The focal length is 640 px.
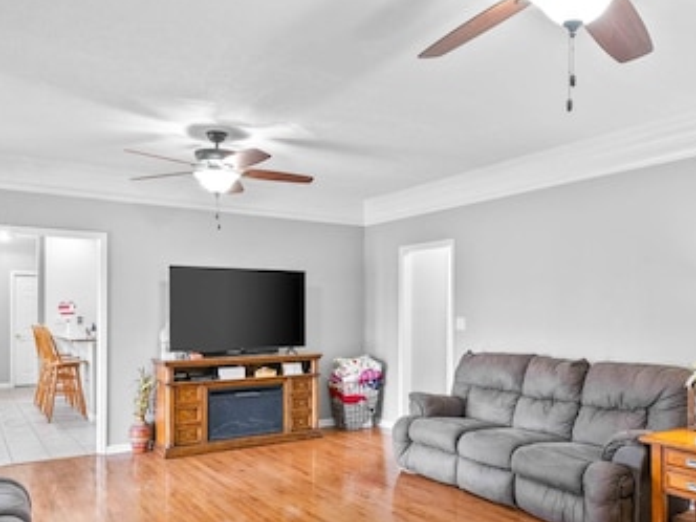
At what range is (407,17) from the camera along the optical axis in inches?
112

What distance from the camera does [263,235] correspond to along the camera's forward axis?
6995 millimetres

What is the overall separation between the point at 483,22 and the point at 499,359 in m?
3.37

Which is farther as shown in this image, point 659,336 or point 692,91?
point 659,336

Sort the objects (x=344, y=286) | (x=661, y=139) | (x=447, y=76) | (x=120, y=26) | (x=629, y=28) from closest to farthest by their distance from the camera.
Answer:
(x=629, y=28)
(x=120, y=26)
(x=447, y=76)
(x=661, y=139)
(x=344, y=286)

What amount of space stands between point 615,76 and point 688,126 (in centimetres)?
99

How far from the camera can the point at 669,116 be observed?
411 centimetres

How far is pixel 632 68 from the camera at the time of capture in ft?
11.1

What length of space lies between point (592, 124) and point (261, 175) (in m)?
2.42

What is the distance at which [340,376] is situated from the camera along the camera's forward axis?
6989 mm

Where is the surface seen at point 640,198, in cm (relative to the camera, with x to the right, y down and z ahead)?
(212, -45, 453)

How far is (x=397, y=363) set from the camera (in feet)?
23.0

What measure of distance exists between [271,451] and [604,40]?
187 inches

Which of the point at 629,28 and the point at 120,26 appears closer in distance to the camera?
the point at 629,28

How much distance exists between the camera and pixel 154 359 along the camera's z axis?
6.24m

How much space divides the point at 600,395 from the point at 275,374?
11.2 feet

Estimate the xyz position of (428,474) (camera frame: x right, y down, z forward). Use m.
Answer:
(0.62, 1.62, 4.72)

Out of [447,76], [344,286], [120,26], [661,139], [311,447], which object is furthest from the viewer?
[344,286]

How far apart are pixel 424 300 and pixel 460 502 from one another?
349 cm

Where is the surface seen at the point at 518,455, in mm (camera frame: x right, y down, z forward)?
(1104, 1257, 3979)

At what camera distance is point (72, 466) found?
18.1 ft

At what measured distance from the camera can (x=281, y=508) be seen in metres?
4.22
